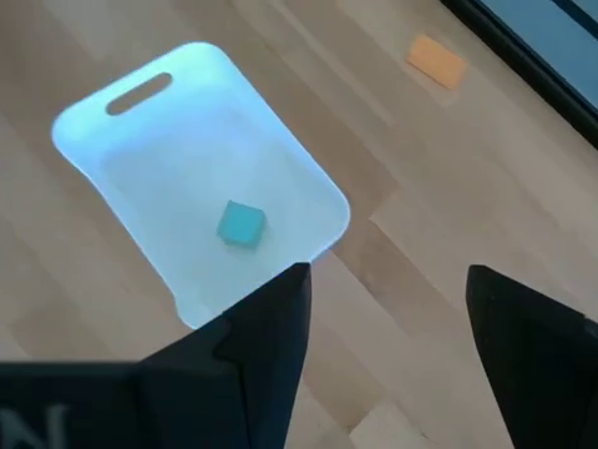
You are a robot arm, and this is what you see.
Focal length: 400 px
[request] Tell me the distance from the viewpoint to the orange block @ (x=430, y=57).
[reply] 0.434 metres
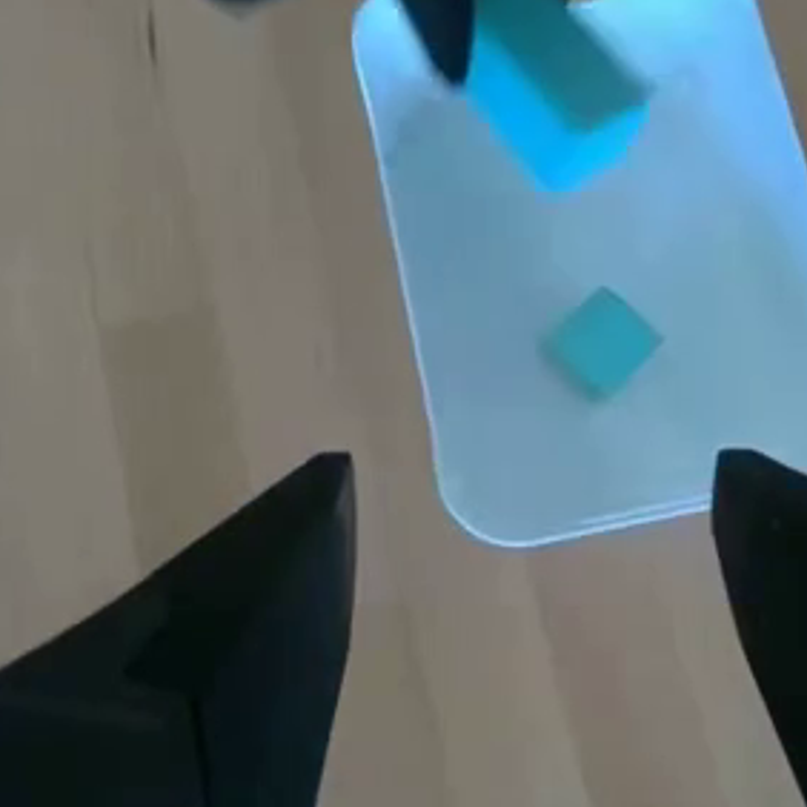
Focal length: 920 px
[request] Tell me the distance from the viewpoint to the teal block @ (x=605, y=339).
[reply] 0.343 metres
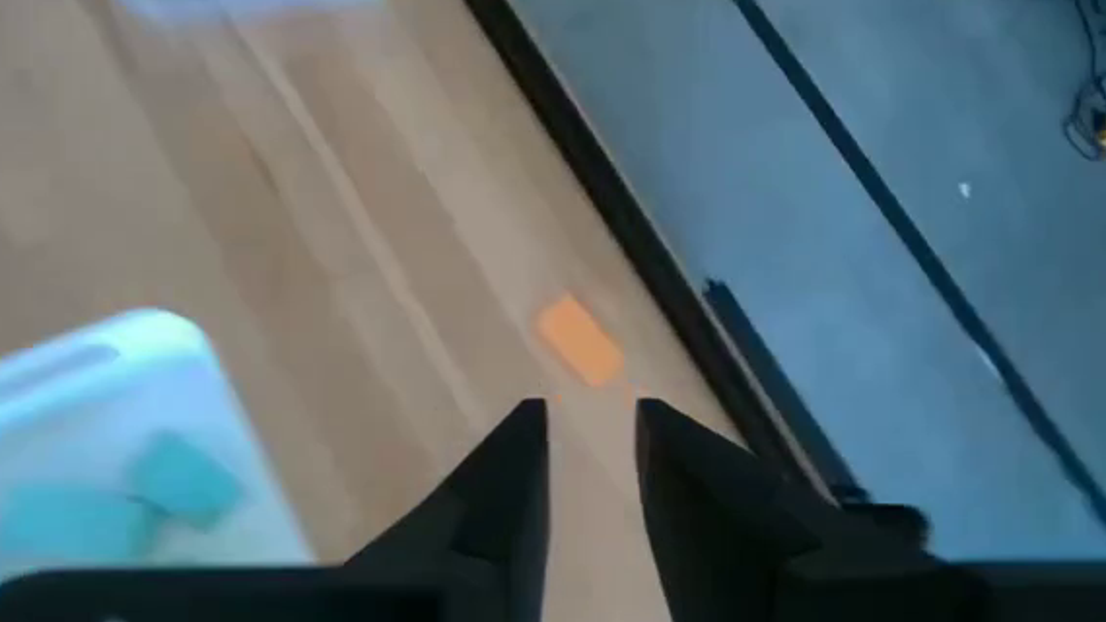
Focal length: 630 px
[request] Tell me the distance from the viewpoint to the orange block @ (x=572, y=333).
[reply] 0.436 metres
